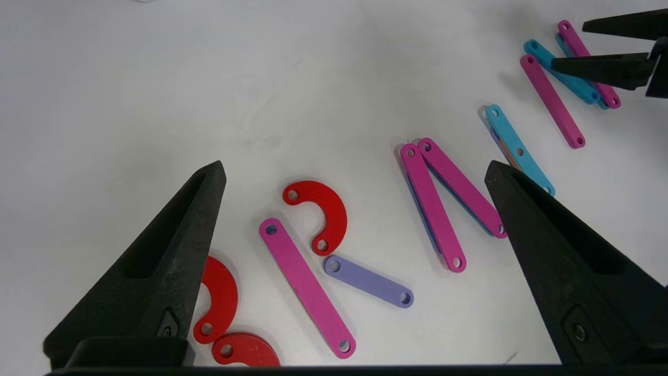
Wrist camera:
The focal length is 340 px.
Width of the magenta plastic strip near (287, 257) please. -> Approximately 2.0 centimetres
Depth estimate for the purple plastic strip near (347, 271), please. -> Approximately 28.8 centimetres
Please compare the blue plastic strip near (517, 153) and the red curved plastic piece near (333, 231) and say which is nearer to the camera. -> The red curved plastic piece
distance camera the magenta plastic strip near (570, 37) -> Approximately 41.5 centimetres
